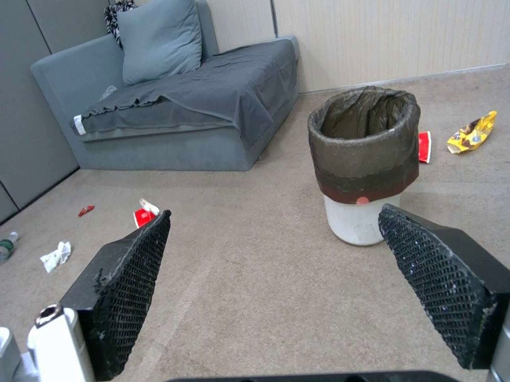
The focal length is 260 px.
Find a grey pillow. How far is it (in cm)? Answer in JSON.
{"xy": [162, 36], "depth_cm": 164.4}
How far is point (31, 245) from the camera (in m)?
1.31
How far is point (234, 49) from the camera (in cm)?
172.8
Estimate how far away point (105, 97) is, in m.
1.78
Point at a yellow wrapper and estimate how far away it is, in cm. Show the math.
Position in the image: (472, 136)
Opposite edges: (449, 150), (494, 122)
Size in the image = sqrt((494 - 449)**2 + (150 - 122)**2) = 53 px
True size ~ 18.4 cm
Depth = focal length * true size / size in the image = 260 * 18.4 / 53 = 90.3 cm
